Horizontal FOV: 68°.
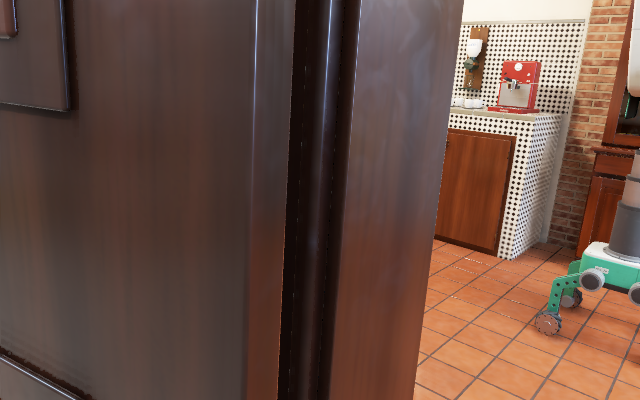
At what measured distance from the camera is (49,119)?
29.7 centimetres

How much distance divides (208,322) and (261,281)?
0.128 feet

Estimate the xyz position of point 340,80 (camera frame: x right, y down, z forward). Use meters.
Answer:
(0.013, -0.074, 0.297)

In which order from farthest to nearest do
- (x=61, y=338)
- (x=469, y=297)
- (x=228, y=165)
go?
(x=469, y=297) → (x=61, y=338) → (x=228, y=165)

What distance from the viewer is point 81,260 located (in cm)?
30.9

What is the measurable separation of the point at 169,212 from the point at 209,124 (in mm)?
58

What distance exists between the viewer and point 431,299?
2.473m

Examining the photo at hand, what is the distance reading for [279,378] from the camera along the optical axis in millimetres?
368

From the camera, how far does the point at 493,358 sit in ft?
6.478

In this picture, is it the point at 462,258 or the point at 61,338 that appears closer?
the point at 61,338

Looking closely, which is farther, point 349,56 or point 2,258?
point 2,258

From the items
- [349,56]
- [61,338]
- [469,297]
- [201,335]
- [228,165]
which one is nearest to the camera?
[228,165]

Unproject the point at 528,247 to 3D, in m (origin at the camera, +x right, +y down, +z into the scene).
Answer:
(1.455, 0.331, 3.343)

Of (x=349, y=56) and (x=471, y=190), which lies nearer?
(x=349, y=56)

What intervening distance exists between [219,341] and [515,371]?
192.3cm

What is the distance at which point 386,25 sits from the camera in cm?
30.5

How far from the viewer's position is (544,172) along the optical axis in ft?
10.669

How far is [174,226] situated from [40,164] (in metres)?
0.119

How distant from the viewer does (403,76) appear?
0.332 metres

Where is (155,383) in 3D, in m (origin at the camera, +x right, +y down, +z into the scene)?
(-0.102, 0.114, 0.297)

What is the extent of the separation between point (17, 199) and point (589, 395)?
6.606 ft

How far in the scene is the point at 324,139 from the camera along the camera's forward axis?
300 millimetres

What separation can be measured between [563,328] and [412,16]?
2335 mm
